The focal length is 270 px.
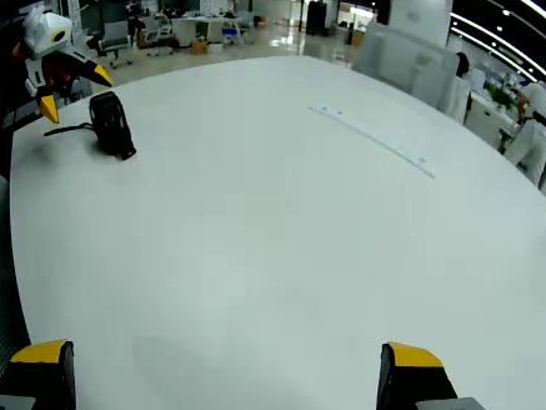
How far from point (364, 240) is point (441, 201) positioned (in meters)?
0.194

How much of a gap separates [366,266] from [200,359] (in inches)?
7.06

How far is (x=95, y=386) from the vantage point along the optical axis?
12.8 centimetres

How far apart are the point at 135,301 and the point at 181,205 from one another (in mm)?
121

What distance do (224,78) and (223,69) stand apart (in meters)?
0.095

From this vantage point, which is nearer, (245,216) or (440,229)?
(245,216)

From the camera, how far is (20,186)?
0.260 metres

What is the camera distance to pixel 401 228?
0.996ft

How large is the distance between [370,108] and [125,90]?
60.2 centimetres

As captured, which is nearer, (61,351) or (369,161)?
(61,351)

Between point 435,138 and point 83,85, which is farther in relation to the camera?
point 83,85

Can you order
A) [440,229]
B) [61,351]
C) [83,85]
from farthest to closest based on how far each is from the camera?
1. [83,85]
2. [440,229]
3. [61,351]

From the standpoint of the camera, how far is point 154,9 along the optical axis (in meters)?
3.797

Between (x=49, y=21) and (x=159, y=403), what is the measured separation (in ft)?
1.603

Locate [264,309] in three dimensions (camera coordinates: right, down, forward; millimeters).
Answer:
(-5, 86, 207)

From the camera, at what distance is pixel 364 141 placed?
1.476 ft

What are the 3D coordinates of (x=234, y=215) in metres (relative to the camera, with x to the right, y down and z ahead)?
(-0.041, 0.011, 0.277)

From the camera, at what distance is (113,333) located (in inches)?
6.46

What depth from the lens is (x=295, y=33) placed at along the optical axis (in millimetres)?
4774

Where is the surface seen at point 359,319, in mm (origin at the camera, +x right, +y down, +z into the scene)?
(80, 99, 212)

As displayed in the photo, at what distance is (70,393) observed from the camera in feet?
0.186

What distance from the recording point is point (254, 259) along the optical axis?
0.242 meters

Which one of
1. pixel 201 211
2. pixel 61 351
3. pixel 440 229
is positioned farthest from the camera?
pixel 440 229
